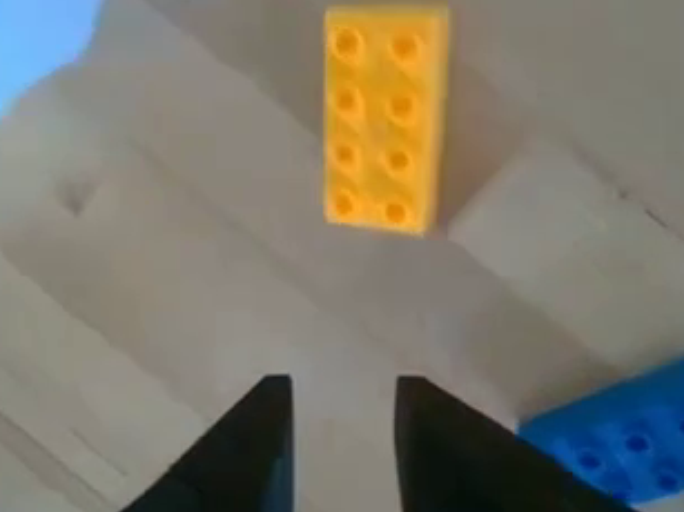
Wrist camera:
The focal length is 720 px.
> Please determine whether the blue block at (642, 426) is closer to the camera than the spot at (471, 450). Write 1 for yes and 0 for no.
0
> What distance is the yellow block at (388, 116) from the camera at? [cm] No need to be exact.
Approximately 21cm.
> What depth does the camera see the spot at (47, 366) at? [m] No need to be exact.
0.34m or so.
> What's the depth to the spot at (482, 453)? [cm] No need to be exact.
I'd say 8cm.
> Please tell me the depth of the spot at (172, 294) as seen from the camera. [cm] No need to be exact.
Roughly 30cm from the viewpoint.
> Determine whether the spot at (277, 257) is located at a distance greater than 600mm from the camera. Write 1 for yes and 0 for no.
0
